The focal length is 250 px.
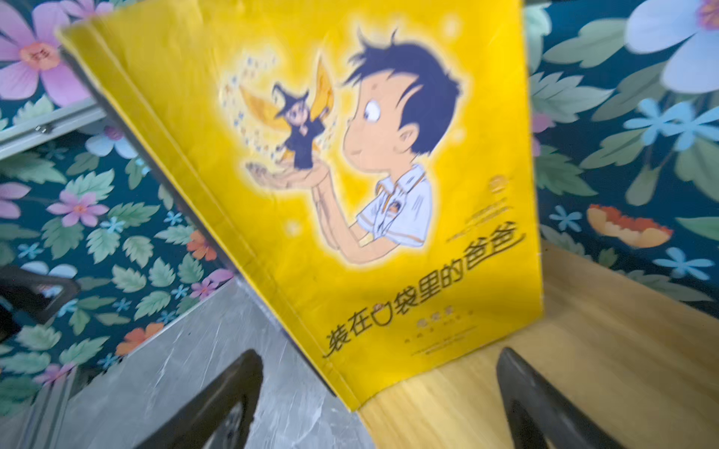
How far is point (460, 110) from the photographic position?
108mm

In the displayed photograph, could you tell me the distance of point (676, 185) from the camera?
0.674ft

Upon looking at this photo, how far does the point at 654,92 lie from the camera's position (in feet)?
0.615

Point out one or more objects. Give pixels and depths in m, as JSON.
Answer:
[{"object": "yellow book", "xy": [350, 233], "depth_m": 0.121}]

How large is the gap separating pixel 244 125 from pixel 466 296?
0.451 ft

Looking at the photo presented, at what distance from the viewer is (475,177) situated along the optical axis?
0.120 m

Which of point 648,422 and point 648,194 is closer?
point 648,422

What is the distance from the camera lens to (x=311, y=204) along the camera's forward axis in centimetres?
11.2

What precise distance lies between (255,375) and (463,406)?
129 mm

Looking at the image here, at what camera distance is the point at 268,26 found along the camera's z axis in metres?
0.087

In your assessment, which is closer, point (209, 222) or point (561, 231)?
point (209, 222)

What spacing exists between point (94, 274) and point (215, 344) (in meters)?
0.290

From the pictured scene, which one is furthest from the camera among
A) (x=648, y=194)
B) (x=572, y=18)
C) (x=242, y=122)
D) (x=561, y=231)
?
(x=561, y=231)

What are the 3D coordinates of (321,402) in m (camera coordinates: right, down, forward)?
(-0.080, 0.257, 0.372)

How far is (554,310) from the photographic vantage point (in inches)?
7.12

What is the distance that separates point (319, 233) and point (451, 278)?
0.249ft

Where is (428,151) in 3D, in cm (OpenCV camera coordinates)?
(2.3, -2.7, 11.2)

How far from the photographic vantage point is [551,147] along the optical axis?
0.268 meters
